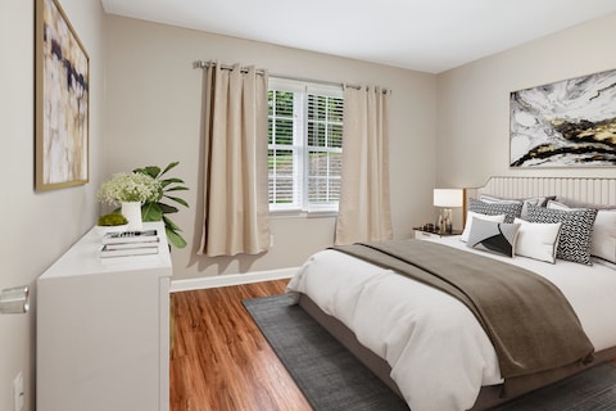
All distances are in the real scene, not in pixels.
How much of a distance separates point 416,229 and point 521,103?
76.2 inches

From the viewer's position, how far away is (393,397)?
6.75 feet

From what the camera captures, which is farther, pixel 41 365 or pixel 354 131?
pixel 354 131

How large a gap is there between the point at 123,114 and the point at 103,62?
19.2 inches

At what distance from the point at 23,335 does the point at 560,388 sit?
258 cm

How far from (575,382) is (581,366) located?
0.10m

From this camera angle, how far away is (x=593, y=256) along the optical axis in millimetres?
2612

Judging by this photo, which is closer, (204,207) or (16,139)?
(16,139)

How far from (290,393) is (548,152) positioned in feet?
10.6

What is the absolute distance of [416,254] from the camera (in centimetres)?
273

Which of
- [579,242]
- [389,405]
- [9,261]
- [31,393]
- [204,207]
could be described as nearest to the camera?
[9,261]

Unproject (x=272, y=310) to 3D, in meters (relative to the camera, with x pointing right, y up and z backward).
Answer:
(-0.29, -0.91, -3.41)

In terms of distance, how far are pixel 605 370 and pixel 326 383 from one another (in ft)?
5.61

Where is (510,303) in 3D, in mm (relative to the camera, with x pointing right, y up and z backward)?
(1099, -530, -1954)

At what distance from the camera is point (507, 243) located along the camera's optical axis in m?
2.77

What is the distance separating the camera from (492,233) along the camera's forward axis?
9.56 feet

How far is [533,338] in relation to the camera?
188cm

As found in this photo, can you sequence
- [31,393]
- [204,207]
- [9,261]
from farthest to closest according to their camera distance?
[204,207]
[31,393]
[9,261]

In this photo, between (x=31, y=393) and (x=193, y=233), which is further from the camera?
(x=193, y=233)

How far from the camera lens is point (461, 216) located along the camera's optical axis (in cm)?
459

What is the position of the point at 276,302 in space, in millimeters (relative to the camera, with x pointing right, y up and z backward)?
(-270, -888, -3598)

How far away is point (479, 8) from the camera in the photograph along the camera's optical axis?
2.97 metres

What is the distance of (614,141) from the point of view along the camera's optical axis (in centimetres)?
294
